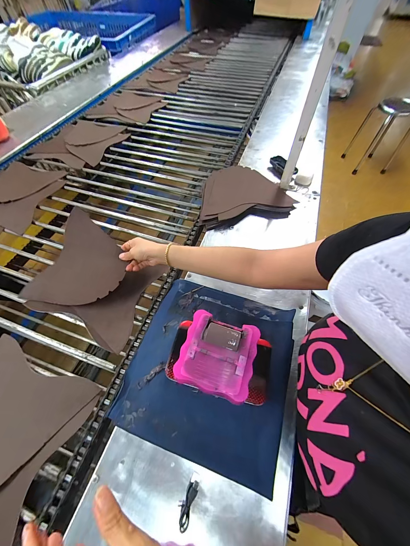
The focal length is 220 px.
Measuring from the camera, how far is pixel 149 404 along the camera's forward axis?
1.276ft

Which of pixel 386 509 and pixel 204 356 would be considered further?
pixel 204 356

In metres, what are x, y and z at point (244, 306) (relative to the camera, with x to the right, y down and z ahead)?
(0.091, 0.075, 0.493)

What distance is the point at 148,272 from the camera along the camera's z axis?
0.573 m

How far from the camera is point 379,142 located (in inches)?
74.79

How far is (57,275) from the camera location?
21.61 inches

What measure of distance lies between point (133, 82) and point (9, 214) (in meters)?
1.139

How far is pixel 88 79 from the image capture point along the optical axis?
1242 mm

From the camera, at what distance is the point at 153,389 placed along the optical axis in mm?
400

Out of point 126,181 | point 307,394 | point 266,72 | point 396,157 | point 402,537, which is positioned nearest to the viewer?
point 402,537

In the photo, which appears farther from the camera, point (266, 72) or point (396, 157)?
point (396, 157)

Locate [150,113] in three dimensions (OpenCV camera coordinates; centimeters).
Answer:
(-27.1, -79.6, 107.5)

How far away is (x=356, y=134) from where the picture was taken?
2.037 meters

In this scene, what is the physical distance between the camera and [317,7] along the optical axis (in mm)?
1780

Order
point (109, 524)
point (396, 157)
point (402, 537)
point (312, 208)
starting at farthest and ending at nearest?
point (396, 157) → point (312, 208) → point (109, 524) → point (402, 537)

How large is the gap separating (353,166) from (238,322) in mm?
2566

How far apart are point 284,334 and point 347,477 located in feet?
0.819

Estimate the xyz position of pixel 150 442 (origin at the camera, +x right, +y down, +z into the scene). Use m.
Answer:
(-0.092, 0.283, 0.362)

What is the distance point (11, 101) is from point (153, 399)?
5.927ft

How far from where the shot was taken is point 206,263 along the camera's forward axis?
46.1cm

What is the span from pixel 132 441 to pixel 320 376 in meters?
0.327

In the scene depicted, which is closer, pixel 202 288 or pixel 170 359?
pixel 170 359

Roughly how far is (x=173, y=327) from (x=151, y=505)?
0.889 ft
